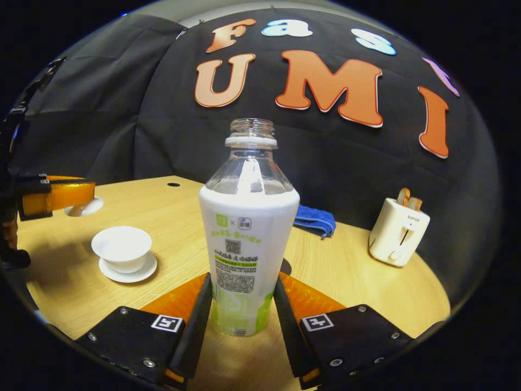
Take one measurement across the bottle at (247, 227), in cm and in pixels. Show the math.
Actual span ≈ 4.8 cm
Edges: (202, 215), (287, 238)
Span in pixels = √((287 - 202)² + (238 - 215)²) = 88 px
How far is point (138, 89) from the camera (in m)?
0.580
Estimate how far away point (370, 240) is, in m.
0.370
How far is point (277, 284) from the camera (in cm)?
11.8
